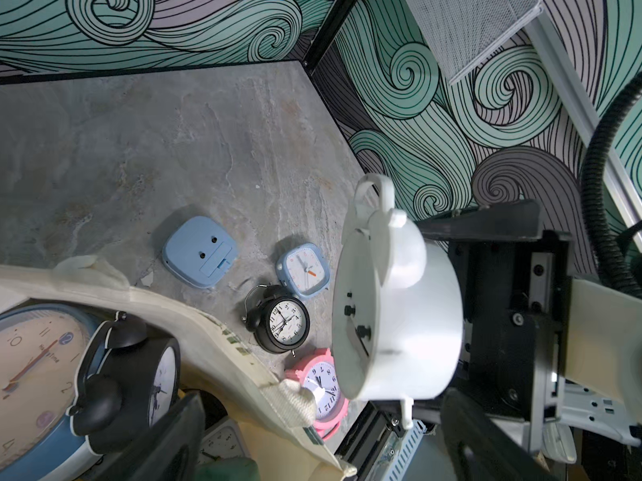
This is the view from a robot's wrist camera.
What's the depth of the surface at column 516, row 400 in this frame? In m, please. 0.155 metres.
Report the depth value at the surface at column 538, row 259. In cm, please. 16.0 centimetres.
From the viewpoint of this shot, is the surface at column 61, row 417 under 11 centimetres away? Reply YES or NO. NO.
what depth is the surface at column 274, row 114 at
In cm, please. 62.1 centimetres.
